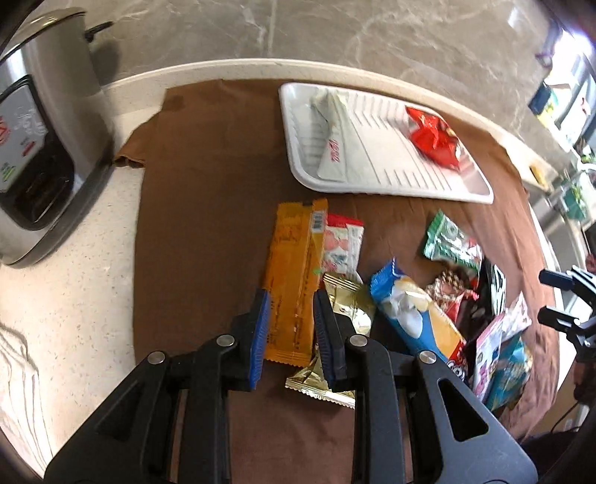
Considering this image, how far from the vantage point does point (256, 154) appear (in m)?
0.219

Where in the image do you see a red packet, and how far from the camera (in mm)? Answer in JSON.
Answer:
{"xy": [434, 140], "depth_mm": 249}

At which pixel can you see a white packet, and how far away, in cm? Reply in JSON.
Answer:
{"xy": [333, 142], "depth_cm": 20.4}

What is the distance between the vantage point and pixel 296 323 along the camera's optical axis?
142 millimetres

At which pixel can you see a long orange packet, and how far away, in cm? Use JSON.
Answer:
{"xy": [294, 268], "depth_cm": 15.9}

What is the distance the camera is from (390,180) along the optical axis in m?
0.234

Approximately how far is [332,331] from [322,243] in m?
0.085

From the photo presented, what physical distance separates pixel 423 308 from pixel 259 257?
12.6 centimetres

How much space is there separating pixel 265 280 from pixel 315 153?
149 mm

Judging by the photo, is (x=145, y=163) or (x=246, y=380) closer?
(x=246, y=380)

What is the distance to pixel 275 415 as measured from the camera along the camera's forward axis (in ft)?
0.397

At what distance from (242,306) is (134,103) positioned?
1.150ft

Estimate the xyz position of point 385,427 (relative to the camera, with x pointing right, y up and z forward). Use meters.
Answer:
(0.023, -0.047, 0.041)

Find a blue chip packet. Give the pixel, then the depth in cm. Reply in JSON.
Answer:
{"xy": [417, 317], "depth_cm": 13.6}

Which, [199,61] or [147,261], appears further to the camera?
[199,61]

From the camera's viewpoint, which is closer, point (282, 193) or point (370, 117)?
point (282, 193)

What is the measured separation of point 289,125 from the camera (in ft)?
0.698

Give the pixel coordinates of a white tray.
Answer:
(376,179)

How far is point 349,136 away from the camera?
20.8 cm

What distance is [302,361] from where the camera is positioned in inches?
5.16

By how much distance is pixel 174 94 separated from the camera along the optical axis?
0.238 m

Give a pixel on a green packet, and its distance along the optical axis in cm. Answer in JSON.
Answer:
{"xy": [451, 242], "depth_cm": 19.8}

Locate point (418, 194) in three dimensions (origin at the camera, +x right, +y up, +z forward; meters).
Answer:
(0.120, 0.045, 0.195)
